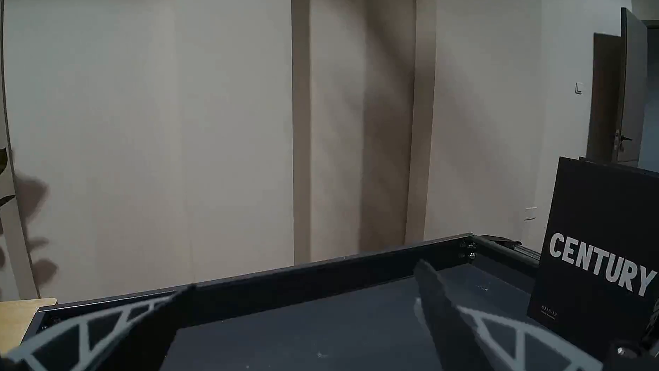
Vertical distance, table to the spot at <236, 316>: 0.0 cm
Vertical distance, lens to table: 26.7 cm
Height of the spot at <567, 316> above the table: 3.2 cm
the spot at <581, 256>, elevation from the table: 11.0 cm
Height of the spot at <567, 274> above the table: 8.3 cm
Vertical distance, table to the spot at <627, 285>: 10.3 cm
